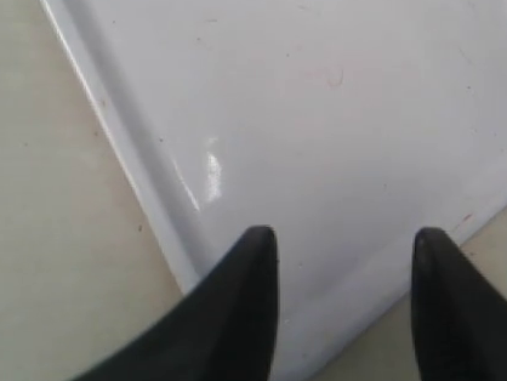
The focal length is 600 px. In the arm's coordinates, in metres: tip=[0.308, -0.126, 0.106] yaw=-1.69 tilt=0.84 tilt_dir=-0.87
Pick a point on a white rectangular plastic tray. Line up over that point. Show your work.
White rectangular plastic tray: at (307, 43)
Spot straight below the gripper: (150, 257)
Offset right in the picture ≈ 0.063 m
Offset up in the picture ≈ 0.090 m
Picture right, in the arm's axes = (cos(yaw), sin(yaw)) = (cos(-1.69), sin(-1.69)) = (-0.119, -0.993)
Picture up, in the arm's axes = (-sin(yaw), cos(yaw)) = (0.993, -0.119)
Move = offset right * picture right + offset up * picture up = 0.063 * (-0.119, -0.993) + 0.090 * (0.993, -0.119) = (0.082, -0.073) m
New position = tip + move = (0.308, -0.126) + (0.082, -0.073) = (0.390, -0.199) m
Distance to move = sqrt(0.082^2 + (-0.073)^2) = 0.110 m
Already lined up (within 0.02 m)? 0.110 >= 0.02, so no
